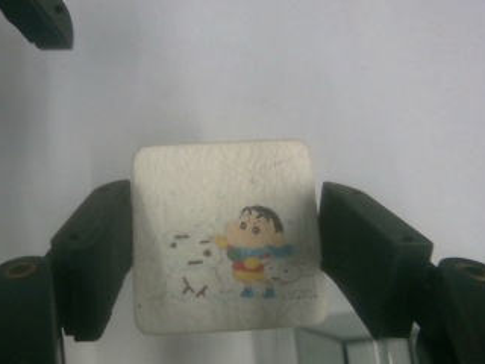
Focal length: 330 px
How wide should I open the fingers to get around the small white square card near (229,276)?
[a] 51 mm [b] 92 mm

[a]

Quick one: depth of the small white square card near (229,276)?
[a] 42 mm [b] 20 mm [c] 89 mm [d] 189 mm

[c]

